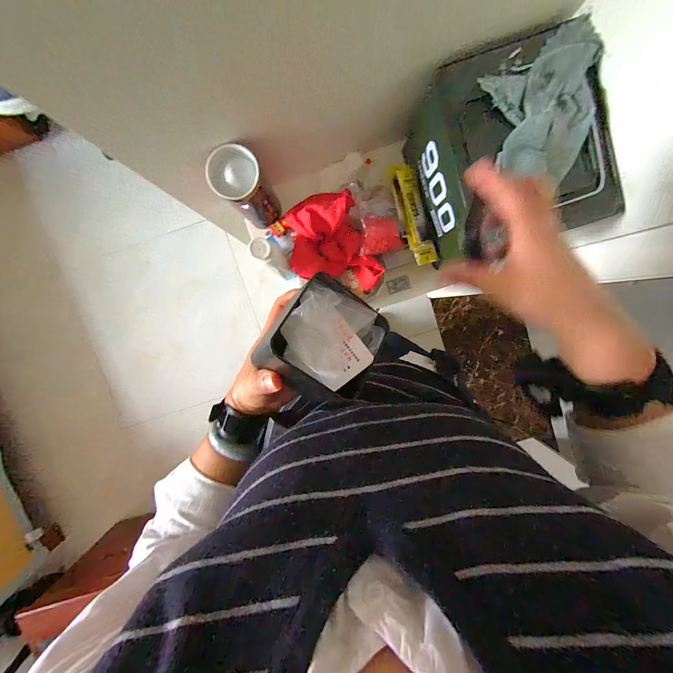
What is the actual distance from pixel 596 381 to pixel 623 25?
0.410m

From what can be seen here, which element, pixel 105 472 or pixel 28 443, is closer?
pixel 28 443

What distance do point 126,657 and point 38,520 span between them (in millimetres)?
1852

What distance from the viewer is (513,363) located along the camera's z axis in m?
0.286

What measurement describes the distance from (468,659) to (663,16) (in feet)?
1.912

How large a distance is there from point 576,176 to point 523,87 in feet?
0.410

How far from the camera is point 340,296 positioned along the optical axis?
222 millimetres

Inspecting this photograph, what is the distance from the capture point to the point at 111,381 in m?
1.405

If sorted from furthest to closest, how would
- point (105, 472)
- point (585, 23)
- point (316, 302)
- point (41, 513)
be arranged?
point (105, 472), point (41, 513), point (585, 23), point (316, 302)

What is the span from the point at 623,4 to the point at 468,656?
59.5 centimetres

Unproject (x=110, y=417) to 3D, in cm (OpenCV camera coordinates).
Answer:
(-123.2, 44.3, 156.3)

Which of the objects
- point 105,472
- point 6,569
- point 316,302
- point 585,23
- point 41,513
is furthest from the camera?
point 105,472

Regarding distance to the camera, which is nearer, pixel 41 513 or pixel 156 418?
pixel 41 513

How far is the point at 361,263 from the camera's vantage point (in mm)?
476

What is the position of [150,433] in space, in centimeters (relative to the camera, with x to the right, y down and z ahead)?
(-112.4, 58.6, 173.7)

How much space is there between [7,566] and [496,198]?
2.058 meters

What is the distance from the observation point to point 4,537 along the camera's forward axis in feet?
3.915

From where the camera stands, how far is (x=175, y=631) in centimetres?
15.1

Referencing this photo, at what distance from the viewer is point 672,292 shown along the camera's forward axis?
4.403 ft

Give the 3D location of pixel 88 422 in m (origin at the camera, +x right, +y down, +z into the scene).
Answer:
(-1.317, 0.459, 1.525)

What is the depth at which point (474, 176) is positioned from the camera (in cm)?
24.5

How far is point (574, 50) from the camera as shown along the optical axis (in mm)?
333

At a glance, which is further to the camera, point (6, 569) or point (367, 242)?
point (6, 569)
